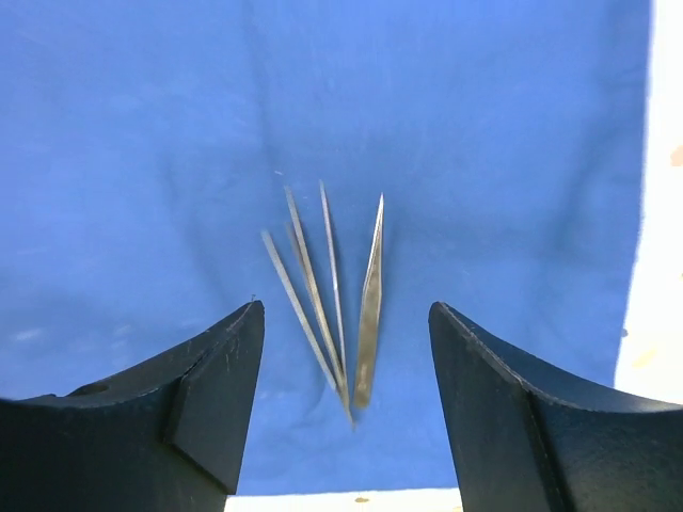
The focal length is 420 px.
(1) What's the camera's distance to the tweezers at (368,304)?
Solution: about 23.5 cm
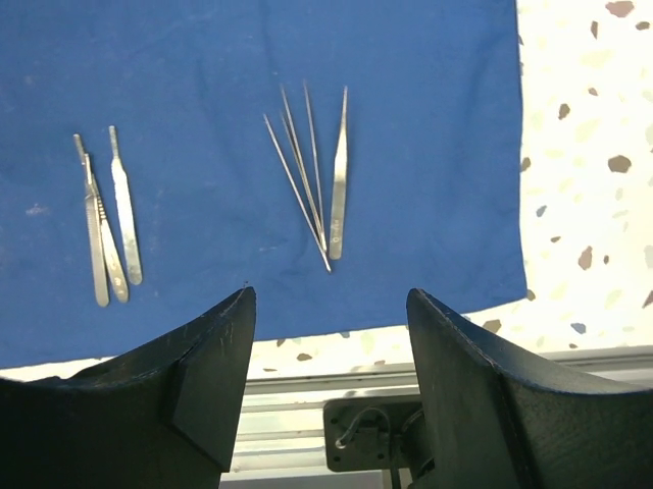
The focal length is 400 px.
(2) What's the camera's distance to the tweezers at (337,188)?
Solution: about 31.4 cm
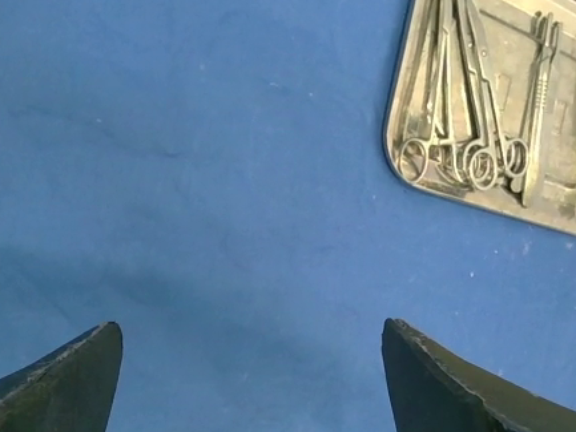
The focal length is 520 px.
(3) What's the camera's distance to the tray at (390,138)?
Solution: about 32.6 cm
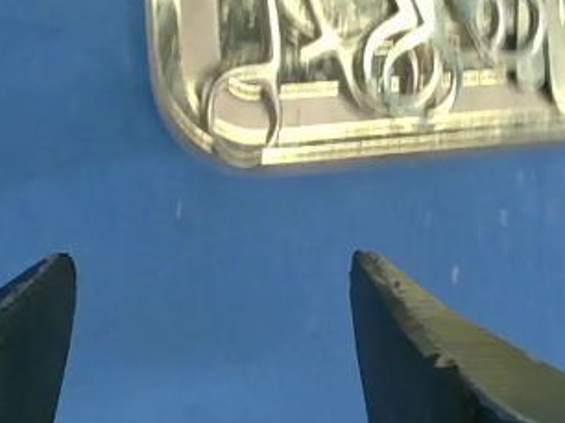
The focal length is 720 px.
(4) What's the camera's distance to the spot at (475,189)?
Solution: about 25.0 cm
